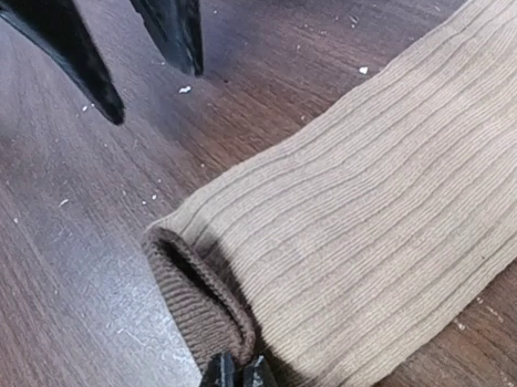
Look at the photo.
Does nudging the tan ribbed sock at x=340, y=246 toward the left edge of the picture mean closing in on the brown knit cuff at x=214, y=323 sideways?
yes
If the tan ribbed sock at x=340, y=246 were pushed directly toward the centre of the photo, which way would it move in the image, right or left?
left
When a scanner sweeps this picture from top to bottom, does it reach the tan ribbed sock at x=340, y=246 earlier than the brown knit cuff?
yes
